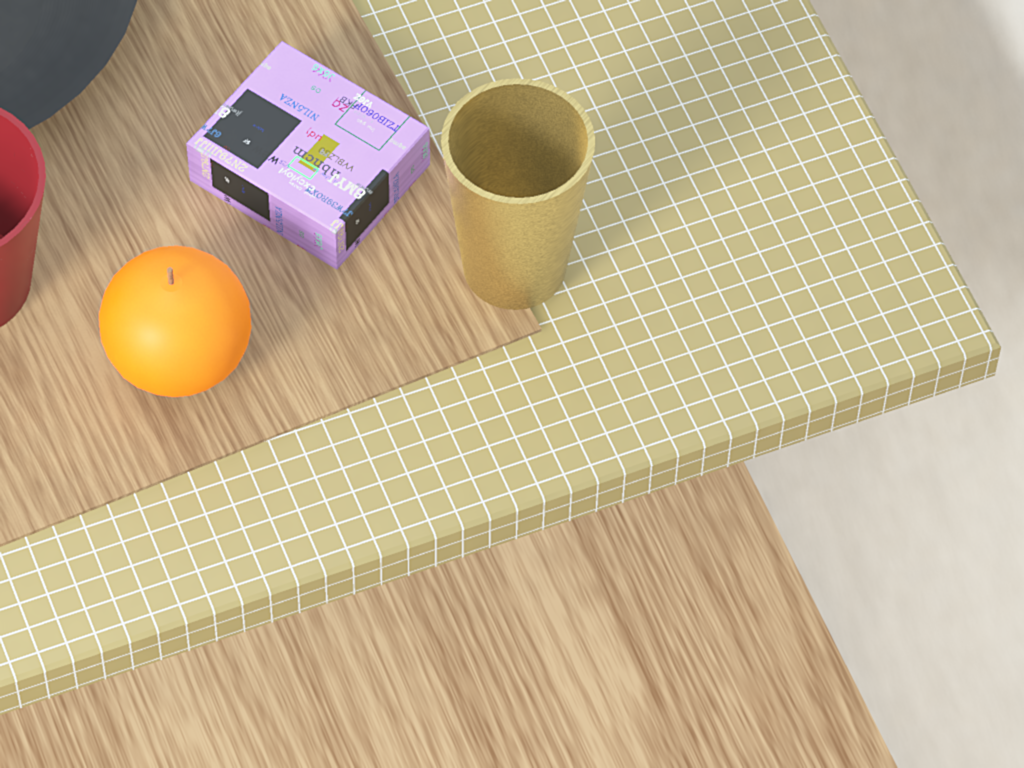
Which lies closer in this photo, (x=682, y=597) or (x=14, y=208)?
(x=14, y=208)

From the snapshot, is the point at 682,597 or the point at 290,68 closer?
the point at 290,68

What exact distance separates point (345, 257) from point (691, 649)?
2.760ft

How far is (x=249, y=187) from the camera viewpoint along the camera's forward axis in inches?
68.99

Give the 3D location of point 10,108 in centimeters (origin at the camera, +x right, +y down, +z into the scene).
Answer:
(-22.8, -12.5, 178.6)

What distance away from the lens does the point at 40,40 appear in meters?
1.82

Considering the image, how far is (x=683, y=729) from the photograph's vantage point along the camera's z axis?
2515 millimetres

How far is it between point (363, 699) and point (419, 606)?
7.7 cm

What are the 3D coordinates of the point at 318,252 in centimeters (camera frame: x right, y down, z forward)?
(-8.7, -5.9, 175.7)

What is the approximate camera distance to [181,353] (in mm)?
1678

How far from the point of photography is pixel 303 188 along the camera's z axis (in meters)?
1.75

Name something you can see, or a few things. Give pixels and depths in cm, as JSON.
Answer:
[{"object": "cup", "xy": [516, 161], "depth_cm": 173.5}]

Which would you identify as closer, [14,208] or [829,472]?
[14,208]

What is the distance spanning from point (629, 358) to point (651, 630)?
83.3 centimetres

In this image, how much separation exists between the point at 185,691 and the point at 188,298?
881mm

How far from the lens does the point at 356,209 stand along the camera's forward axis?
1.74 metres

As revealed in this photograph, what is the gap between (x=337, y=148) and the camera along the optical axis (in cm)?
175.7

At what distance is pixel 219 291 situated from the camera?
168.6 centimetres
